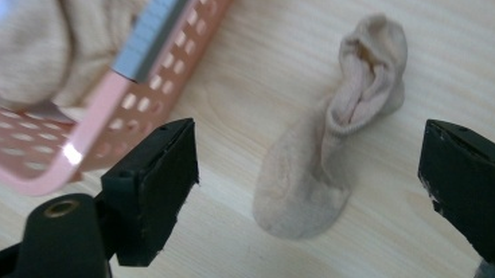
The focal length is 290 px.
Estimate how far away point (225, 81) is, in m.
0.21
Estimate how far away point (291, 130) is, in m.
0.20
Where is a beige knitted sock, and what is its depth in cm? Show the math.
Location: (303, 187)
Edge pixels: (274, 234), (393, 23)
Size in the image = sqrt((393 - 274)^2 + (234 - 23)^2) = 242 px
True size: about 16.0 cm
Depth = focal length * true size / size in the image = 290 * 16.0 / 242 = 19.2 cm
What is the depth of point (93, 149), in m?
0.13
